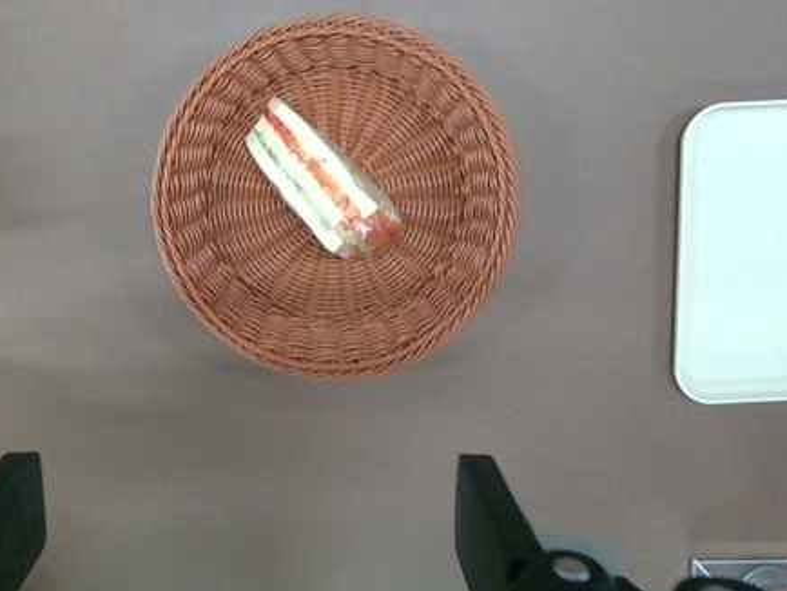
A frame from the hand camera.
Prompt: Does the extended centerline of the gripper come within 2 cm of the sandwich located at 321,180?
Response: No

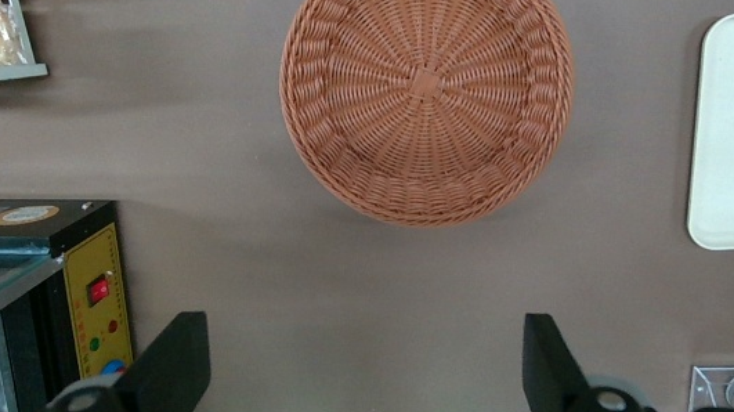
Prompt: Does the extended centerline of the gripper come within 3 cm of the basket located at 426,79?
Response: No

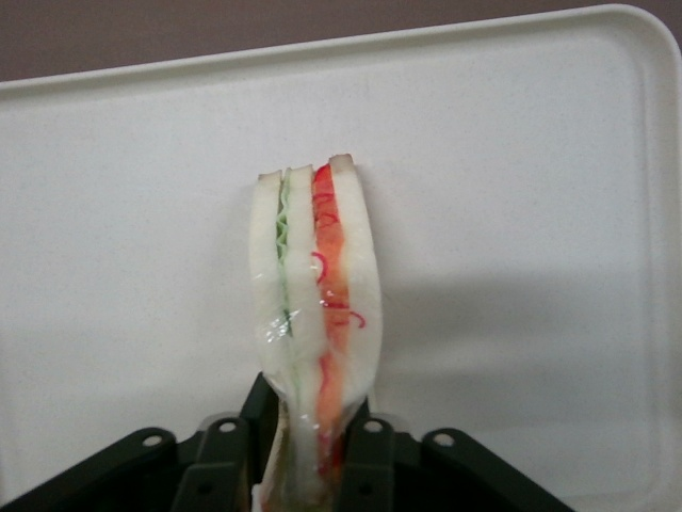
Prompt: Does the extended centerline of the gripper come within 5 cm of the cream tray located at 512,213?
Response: No

